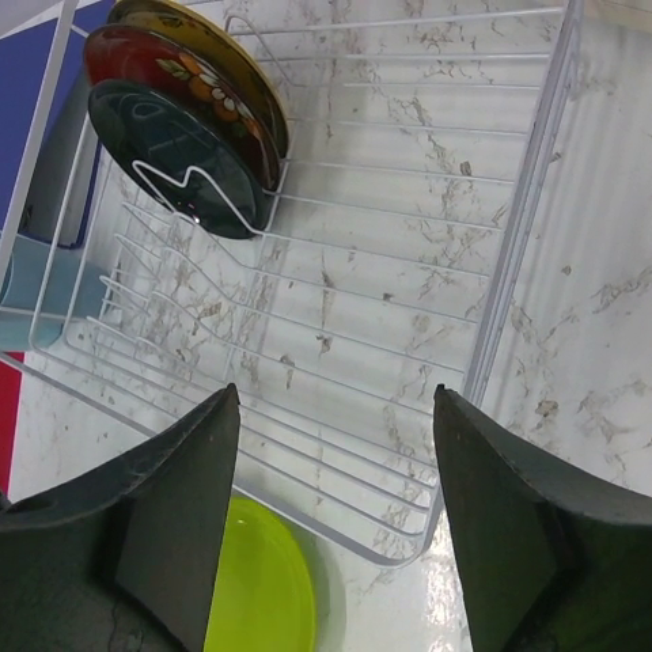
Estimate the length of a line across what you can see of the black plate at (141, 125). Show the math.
True span ≈ 14.6 cm
Edge pixels: (89, 98), (267, 221)
Span in pixels = sqrt((267 - 89)^2 + (221 - 98)^2) = 216 px
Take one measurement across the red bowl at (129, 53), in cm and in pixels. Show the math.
True span ≈ 13.8 cm
Edge pixels: (88, 35), (275, 149)
Span in pixels = sqrt((275 - 88)^2 + (149 - 35)^2) = 219 px
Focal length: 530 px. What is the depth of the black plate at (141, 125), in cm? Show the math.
Distance from the camera = focal length * true span / span in pixels = 530 * 14.6 / 216 = 35.8 cm
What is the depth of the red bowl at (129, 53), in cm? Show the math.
Distance from the camera = focal length * true span / span in pixels = 530 * 13.8 / 219 = 33.4 cm
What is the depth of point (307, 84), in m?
0.435
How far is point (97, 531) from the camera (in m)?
0.063
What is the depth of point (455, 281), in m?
0.350
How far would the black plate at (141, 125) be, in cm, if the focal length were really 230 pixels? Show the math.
Distance from the camera = focal length * true span / span in pixels = 230 * 14.6 / 216 = 15.5 cm
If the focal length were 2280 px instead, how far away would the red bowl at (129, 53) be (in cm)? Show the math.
Distance from the camera = focal length * true span / span in pixels = 2280 * 13.8 / 219 = 143.7 cm
